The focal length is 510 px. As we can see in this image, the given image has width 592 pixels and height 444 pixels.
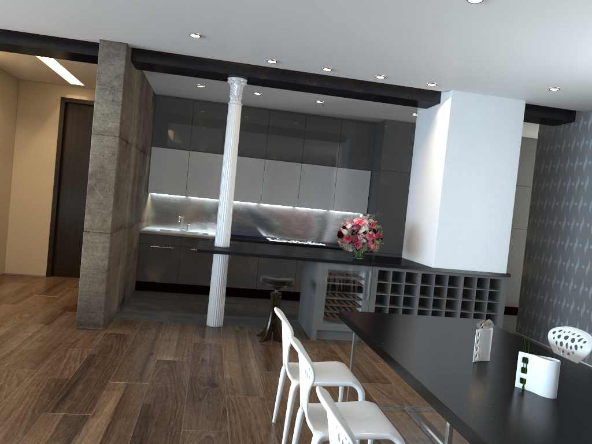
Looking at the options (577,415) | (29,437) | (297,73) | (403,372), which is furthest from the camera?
(297,73)

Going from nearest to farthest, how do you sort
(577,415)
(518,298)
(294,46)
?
(577,415)
(294,46)
(518,298)

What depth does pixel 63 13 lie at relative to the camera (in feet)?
14.9

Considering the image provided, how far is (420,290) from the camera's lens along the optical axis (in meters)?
6.32

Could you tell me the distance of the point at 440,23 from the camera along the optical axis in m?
3.91

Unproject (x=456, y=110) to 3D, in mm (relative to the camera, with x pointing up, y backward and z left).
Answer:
(1290, -5912, -1850)

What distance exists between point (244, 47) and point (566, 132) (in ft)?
14.2

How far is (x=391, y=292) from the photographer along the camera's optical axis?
612cm

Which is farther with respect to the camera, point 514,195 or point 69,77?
point 69,77

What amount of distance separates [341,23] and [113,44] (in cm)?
252

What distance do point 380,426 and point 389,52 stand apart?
3.41m

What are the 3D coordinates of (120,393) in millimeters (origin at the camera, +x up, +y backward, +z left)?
(-1268, -3779, 1293)

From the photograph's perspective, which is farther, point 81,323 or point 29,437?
point 81,323

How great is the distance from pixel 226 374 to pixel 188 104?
16.1 ft

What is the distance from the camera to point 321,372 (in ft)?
11.0

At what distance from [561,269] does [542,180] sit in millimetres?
1284

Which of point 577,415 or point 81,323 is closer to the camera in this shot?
point 577,415

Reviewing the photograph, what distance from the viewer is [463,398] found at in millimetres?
2279

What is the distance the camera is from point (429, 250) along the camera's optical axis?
610 cm

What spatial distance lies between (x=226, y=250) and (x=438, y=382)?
3494 mm

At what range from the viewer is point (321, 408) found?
109 inches

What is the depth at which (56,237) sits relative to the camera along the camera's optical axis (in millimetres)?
8111

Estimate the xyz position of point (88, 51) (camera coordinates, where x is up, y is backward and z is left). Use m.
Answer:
(1.83, -5.50, 2.22)
